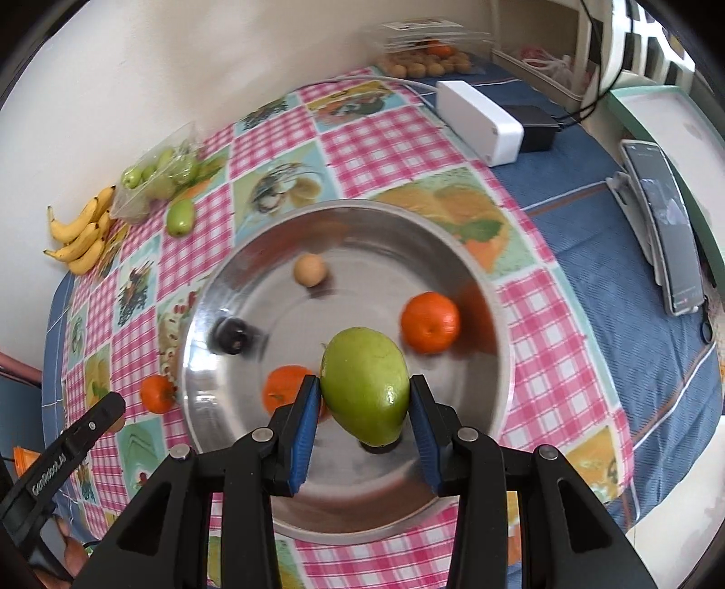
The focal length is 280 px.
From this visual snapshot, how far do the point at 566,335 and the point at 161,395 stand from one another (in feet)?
1.072

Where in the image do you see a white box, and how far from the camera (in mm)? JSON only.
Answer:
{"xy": [480, 120], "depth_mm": 189}

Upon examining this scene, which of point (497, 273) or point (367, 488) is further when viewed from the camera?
point (497, 273)

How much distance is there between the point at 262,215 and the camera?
258mm

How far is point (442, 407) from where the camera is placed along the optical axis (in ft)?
0.317

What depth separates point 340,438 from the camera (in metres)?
0.172

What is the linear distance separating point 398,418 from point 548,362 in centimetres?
12.0

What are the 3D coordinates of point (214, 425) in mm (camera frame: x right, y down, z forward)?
(-113, 88, 180)

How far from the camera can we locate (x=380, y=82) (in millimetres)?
309

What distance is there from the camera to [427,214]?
212 mm

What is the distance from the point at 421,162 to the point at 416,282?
0.425 ft

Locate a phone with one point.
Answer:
[666,227]

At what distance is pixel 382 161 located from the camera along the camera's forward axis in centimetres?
24.5

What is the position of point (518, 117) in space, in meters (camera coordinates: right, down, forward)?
(0.149, -0.184, 0.184)

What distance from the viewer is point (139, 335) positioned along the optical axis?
0.255 metres

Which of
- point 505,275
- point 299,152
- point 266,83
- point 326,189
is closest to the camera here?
point 505,275

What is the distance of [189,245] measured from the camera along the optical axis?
277mm

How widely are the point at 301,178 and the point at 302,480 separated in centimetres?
27.2

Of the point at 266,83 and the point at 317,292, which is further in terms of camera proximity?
the point at 266,83
